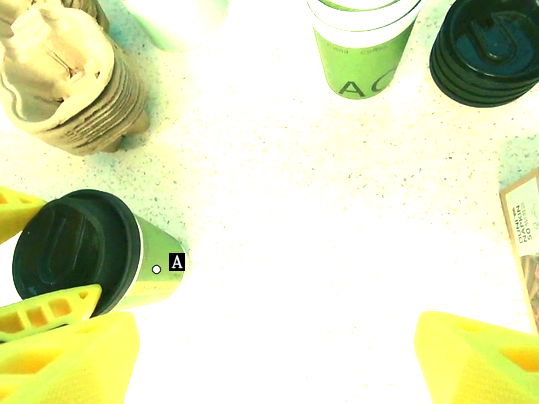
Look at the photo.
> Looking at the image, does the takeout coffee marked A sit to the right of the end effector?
No
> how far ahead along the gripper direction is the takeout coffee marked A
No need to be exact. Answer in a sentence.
Moving straight along its axis, the tool tip reaches the level of the takeout coffee marked A after 124 mm.
